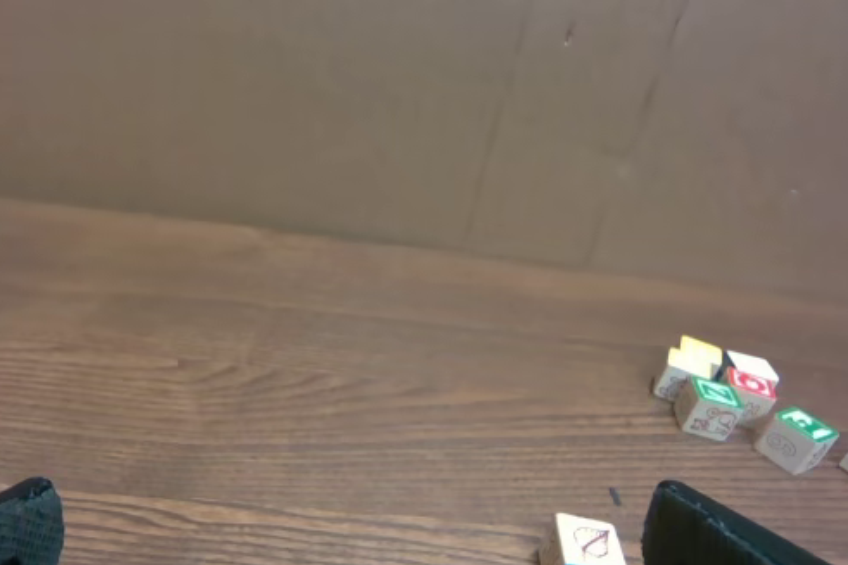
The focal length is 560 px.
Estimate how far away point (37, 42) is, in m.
0.529
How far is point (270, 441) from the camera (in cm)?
33.9
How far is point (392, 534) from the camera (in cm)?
29.3
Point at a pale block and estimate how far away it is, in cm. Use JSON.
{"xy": [795, 441], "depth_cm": 37.5}
